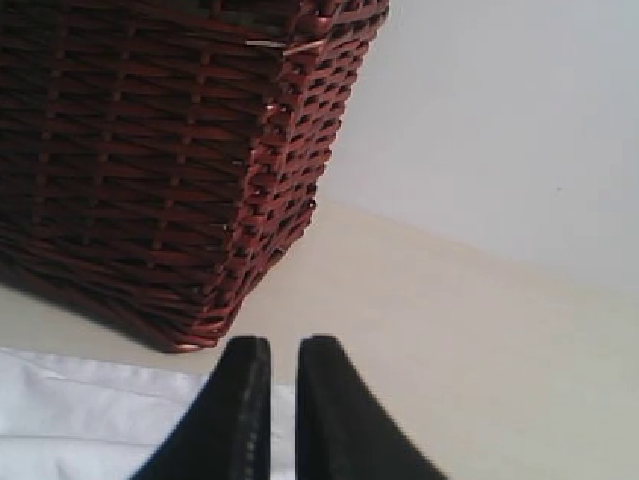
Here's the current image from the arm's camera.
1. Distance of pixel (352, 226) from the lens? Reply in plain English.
Pixel (352, 226) is at a depth of 67.3cm.
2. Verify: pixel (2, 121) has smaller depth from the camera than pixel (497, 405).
Yes.
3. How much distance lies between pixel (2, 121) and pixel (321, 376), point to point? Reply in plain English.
The vector from pixel (2, 121) to pixel (321, 376) has a length of 38.2cm.
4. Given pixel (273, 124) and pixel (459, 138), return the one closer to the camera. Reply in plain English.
The nearer to the camera, of pixel (273, 124) and pixel (459, 138), is pixel (273, 124).
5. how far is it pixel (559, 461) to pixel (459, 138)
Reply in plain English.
Between pixel (559, 461) and pixel (459, 138), the distance is 29.7cm.
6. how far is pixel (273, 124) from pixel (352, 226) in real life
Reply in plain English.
Between pixel (352, 226) and pixel (273, 124), the distance is 28.6cm.
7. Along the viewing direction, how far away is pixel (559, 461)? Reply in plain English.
Measured from the camera, pixel (559, 461) is 47.0cm away.
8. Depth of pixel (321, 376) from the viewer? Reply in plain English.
The camera's distance to pixel (321, 376) comes out to 10.3cm.
